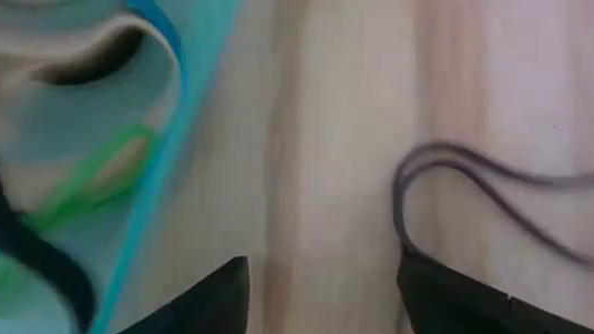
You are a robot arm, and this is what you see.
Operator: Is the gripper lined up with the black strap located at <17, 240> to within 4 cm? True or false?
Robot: False.
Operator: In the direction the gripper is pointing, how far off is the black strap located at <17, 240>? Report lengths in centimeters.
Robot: Close to 1.0 cm.
